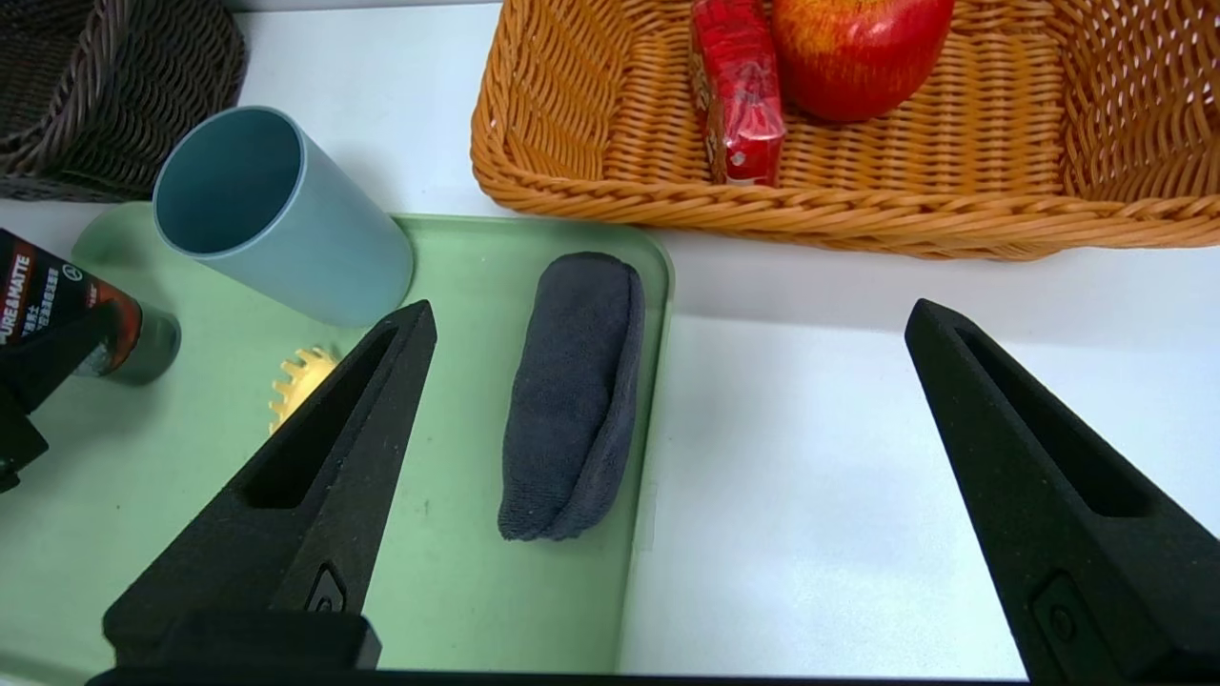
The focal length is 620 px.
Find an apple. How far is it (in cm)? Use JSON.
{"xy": [858, 46], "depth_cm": 26.1}
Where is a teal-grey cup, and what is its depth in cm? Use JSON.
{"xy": [315, 258], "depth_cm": 26.8}
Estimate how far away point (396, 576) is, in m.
0.295
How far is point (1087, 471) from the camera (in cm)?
8.6
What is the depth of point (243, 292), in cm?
36.8
